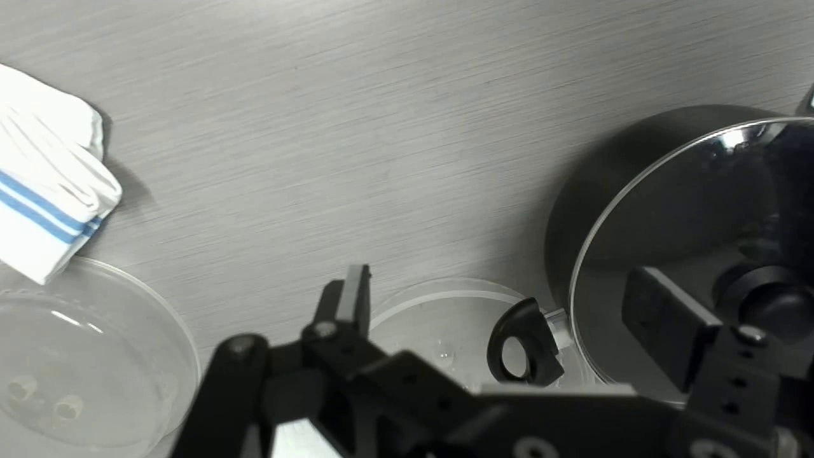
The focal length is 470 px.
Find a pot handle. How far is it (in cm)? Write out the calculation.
Pixel: (521, 325)
Edges: (488, 366), (552, 334)
Size in the image = √((552 - 488)² + (366 - 334)²) = 72 px
Actual size ≈ 5.7 cm
Distance = focal length · actual size / size in the image = 470 · 5.7 / 72 = 37.2 cm
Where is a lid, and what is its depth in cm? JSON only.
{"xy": [708, 220], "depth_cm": 33.1}
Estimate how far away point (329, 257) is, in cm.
45.5
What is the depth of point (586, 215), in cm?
34.9
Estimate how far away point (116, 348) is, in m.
0.465
